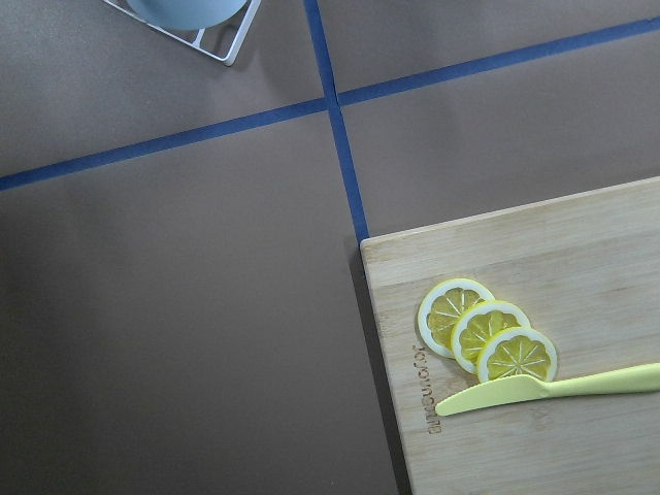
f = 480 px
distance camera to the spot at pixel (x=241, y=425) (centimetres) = 38.5
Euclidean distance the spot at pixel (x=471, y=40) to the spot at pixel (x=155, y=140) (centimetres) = 24.8
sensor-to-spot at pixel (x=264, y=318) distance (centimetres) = 37.6
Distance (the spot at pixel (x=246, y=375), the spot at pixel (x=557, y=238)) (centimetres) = 25.8
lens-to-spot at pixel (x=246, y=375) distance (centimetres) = 38.1
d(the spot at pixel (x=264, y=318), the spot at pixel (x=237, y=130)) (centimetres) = 14.6
